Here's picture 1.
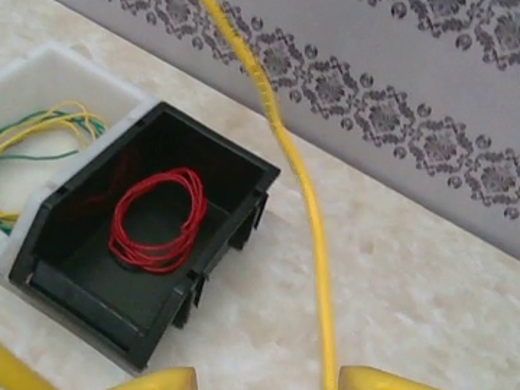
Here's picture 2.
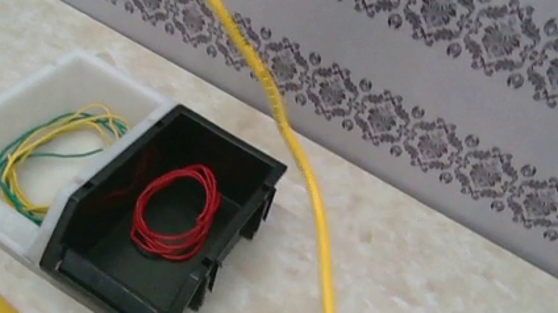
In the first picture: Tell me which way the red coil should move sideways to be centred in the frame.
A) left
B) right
B)
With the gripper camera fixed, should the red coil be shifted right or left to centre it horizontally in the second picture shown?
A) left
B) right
B)
